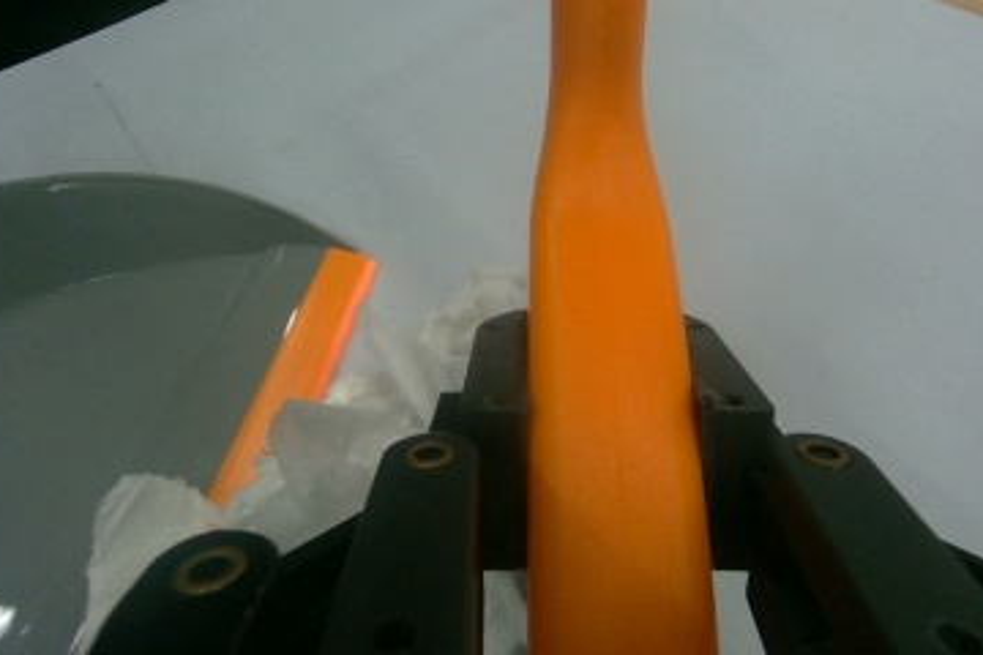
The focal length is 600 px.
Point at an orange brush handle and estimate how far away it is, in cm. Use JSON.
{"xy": [621, 555], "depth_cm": 7.0}
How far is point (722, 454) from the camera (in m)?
0.076
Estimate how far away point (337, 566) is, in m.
0.066
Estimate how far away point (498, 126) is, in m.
0.230
